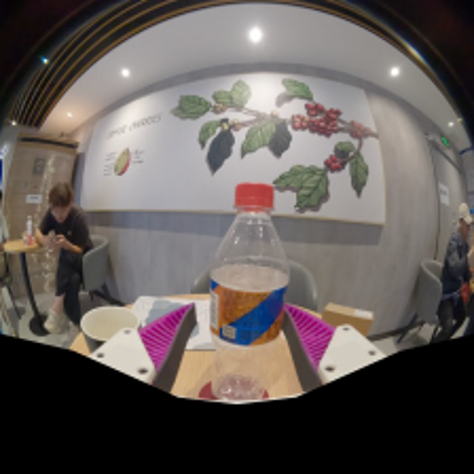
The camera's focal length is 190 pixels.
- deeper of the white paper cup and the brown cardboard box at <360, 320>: brown cardboard box
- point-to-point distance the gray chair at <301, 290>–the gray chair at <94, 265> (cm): 161.0
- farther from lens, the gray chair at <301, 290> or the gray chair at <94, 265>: gray chair at <94, 265>
